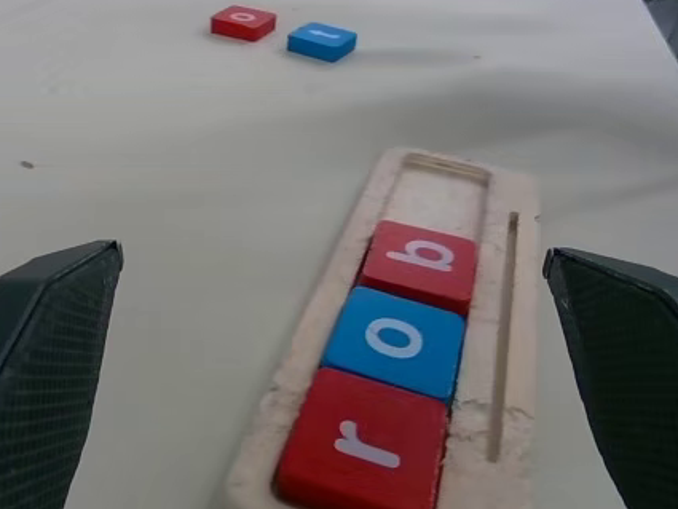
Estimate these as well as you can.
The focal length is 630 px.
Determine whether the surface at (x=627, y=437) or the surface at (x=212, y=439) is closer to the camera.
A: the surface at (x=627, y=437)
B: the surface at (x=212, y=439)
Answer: A
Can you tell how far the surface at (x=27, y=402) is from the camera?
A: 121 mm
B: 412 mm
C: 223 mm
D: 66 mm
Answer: D
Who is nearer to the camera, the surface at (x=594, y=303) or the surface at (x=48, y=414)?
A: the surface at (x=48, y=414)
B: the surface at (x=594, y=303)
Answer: A
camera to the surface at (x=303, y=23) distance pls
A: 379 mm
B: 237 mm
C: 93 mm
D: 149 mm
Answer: A
